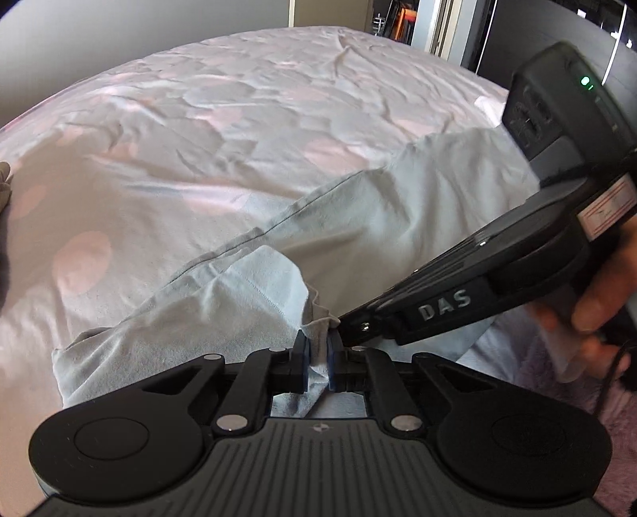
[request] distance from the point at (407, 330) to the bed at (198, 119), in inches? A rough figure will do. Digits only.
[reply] 16
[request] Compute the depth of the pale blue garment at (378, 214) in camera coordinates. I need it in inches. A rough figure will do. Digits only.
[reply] 10
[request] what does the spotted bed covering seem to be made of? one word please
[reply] fabric
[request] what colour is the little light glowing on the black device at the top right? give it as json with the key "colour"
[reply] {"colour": "green"}
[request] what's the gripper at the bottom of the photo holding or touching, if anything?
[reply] a pale grey-blue garment
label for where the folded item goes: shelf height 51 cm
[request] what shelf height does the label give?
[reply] 51 cm
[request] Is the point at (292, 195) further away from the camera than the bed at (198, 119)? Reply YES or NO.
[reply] NO.
